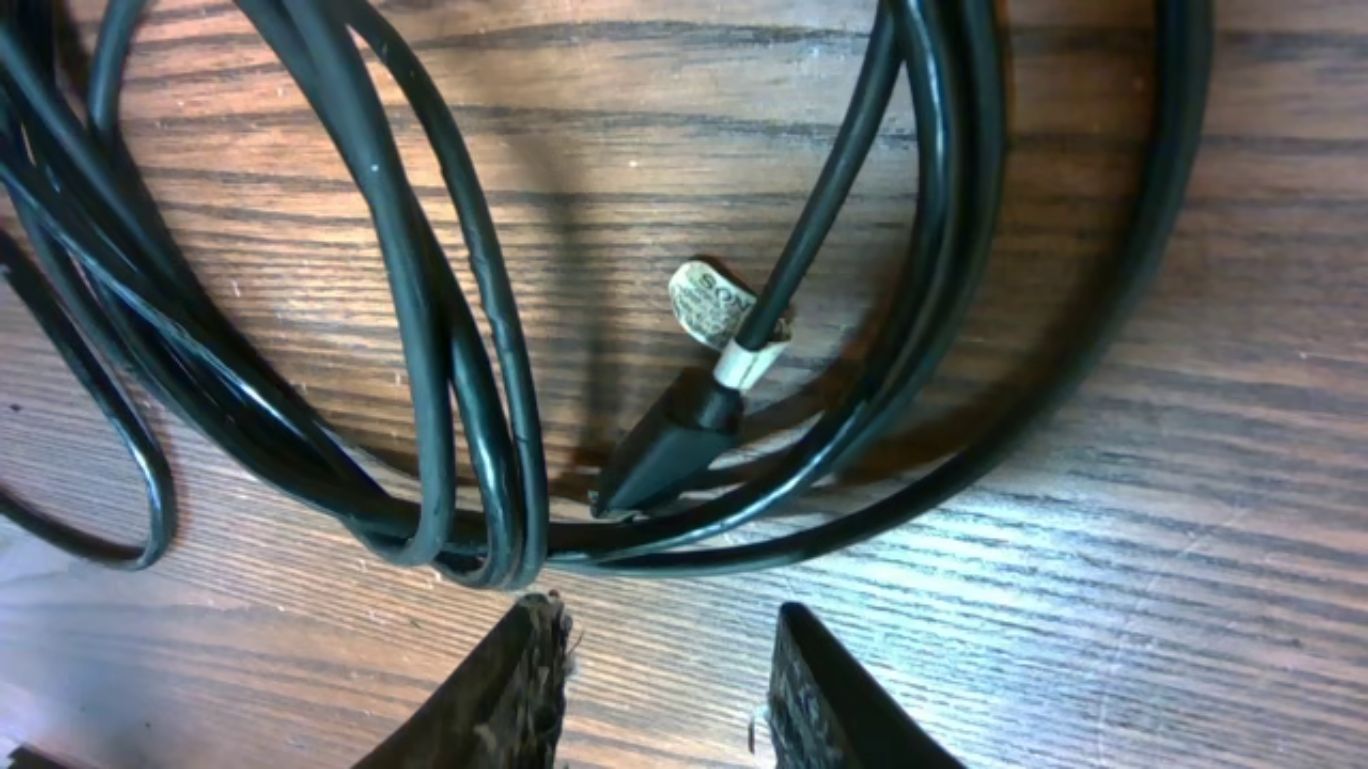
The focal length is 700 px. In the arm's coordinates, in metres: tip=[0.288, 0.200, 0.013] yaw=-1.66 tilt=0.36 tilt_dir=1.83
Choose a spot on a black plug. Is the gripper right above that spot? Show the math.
Black plug: at (678, 445)
Where the gripper would land: (711, 555)
Error right in the picture ~ -0.005 m
Error up in the picture ~ 0.022 m
Picture right, in the arm's axes = (cos(yaw), sin(yaw)) = (cos(-1.66), sin(-1.66)) = (-0.089, -0.996)
Picture up, in the arm's axes = (-sin(yaw), cos(yaw)) = (0.996, -0.089)
Move = error right * picture right + error up * picture up = -0.005 * (-0.089, -0.996) + 0.022 * (0.996, -0.089) = (0.022, 0.003) m
Goal = tip + move = (0.288, 0.200) + (0.022, 0.003) = (0.310, 0.203) m
Distance to move = sqrt(0.022**2 + 0.003**2) = 0.022 m
Lined up (within 0.02 m)? 0.022 >= 0.02, so no
